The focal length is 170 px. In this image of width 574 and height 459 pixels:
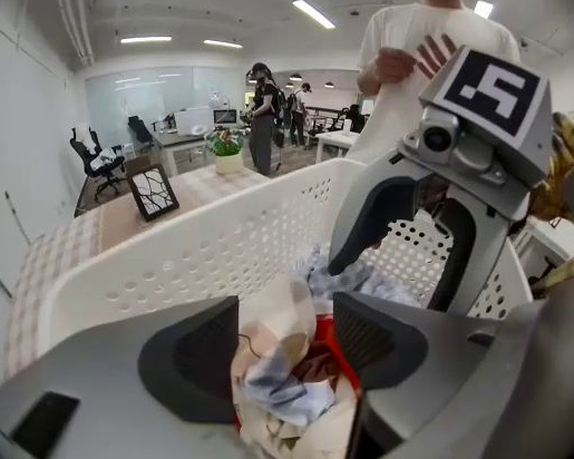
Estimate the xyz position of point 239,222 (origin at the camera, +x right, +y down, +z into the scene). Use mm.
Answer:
(-49, -7, 167)

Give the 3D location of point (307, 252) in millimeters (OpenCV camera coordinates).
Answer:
(35, 40, 296)

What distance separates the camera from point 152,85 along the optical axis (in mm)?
2309

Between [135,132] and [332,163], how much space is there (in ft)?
15.125

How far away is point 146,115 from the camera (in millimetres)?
2616

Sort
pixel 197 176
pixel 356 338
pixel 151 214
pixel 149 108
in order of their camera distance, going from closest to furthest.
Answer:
pixel 356 338, pixel 151 214, pixel 197 176, pixel 149 108

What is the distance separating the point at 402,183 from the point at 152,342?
6.23 inches

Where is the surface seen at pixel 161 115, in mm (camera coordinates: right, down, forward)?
(-2926, -2626, 2821)

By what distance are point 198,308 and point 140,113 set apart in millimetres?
4832

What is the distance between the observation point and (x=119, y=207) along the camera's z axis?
42.6 centimetres

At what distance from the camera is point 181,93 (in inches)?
110.63

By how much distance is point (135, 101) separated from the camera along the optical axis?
2.298 metres

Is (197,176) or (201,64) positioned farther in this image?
(201,64)

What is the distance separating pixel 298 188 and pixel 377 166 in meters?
0.105

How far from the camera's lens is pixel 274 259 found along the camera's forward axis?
24.1cm

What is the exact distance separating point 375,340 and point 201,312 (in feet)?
0.237

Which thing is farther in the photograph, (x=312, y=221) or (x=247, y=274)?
(x=312, y=221)

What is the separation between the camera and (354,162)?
0.237 metres

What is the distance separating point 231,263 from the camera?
18.4cm

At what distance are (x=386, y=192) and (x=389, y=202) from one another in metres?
0.012

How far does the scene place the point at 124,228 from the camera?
0.359 metres

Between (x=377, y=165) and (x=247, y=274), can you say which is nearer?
(x=377, y=165)

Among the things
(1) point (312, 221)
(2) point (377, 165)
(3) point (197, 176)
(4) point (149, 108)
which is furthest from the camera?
(4) point (149, 108)
